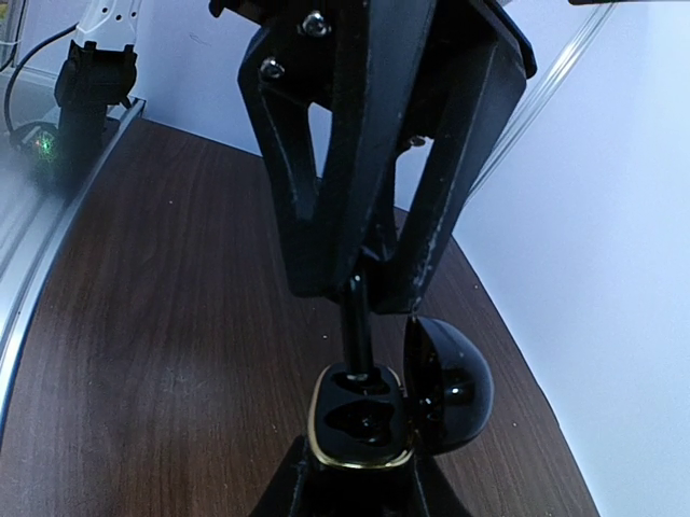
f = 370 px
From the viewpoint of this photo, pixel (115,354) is 0.243 m away.
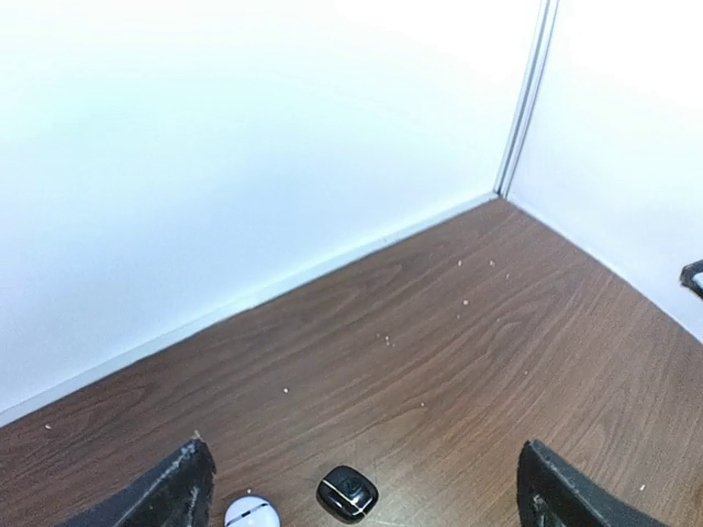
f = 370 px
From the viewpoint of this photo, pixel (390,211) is 0.607 m away.
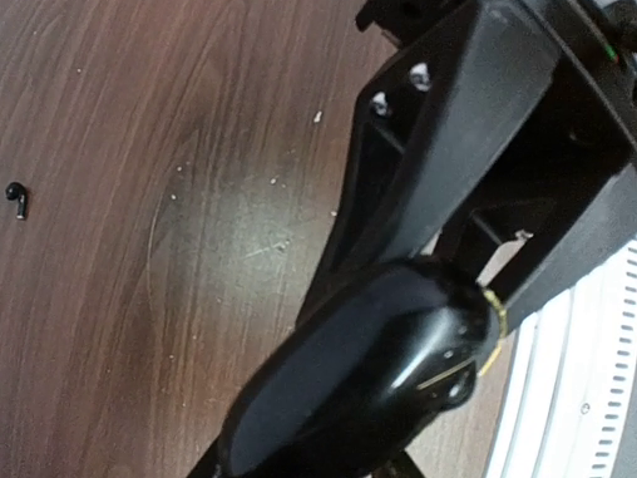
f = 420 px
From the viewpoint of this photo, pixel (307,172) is 0.308 m away.
